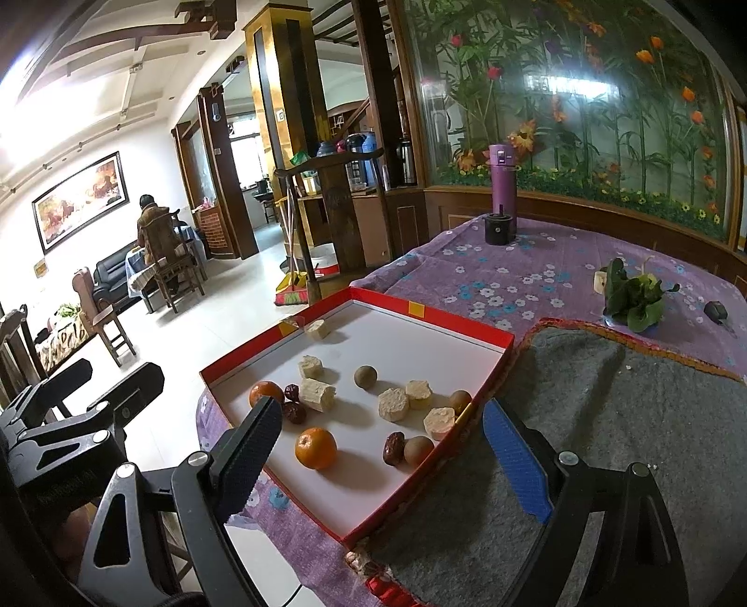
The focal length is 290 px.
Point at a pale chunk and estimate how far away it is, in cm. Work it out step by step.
Pixel: (317, 395)
Endpoints: (299, 388), (334, 402)
Apparent size = sqrt((334 - 299)^2 + (402 - 388)^2) = 38 px
Actual size ≈ 3.5 cm
Depth = focal length * actual size / apparent size = 290 * 3.5 / 38 = 26.7 cm
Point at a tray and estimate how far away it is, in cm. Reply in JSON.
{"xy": [408, 340], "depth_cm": 34.6}
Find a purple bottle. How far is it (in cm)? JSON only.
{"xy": [502, 161], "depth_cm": 54.2}
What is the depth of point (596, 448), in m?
0.177
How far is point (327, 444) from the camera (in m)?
0.202
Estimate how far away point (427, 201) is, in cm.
151.7
